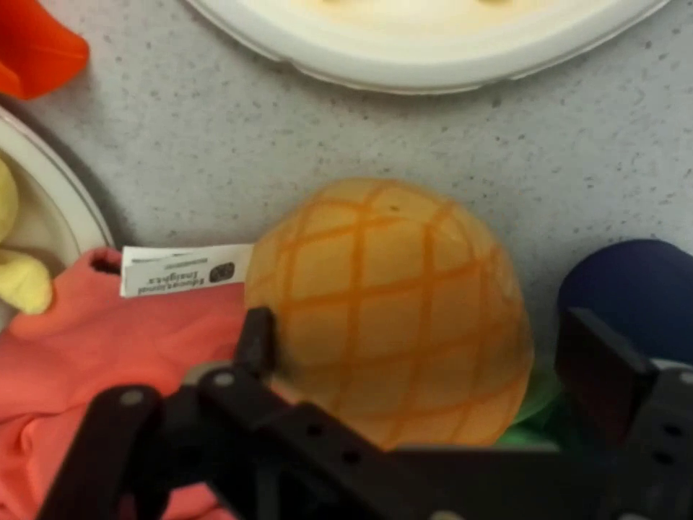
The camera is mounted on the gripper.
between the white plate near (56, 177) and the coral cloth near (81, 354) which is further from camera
I'd go with the coral cloth.
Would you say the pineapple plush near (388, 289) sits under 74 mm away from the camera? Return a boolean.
False
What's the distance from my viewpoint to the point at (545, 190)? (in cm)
It's roughly 19.6 cm from the lens.
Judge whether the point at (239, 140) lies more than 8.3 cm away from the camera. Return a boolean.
True
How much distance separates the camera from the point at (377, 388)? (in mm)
151 mm from the camera.
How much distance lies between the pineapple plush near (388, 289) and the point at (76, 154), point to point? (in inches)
~4.8 in
